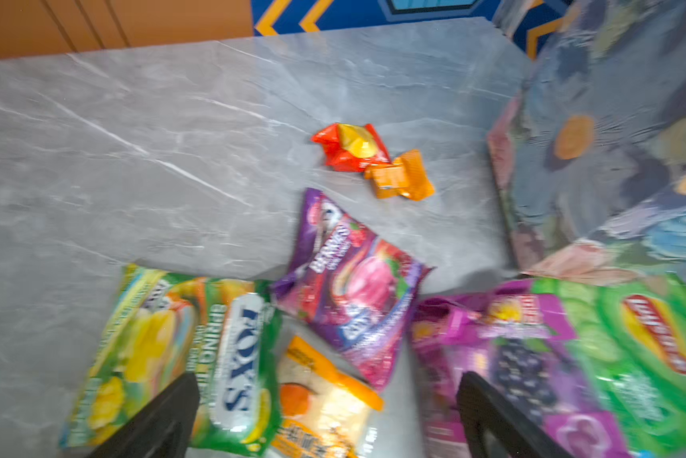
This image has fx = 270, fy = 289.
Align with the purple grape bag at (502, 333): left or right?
right
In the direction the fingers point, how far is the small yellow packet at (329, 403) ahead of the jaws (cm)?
8.0 centimetres
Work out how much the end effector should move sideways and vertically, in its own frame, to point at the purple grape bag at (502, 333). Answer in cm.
right by 14.5 centimetres, down by 7.9 centimetres
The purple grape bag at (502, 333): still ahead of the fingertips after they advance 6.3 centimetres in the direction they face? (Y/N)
Y
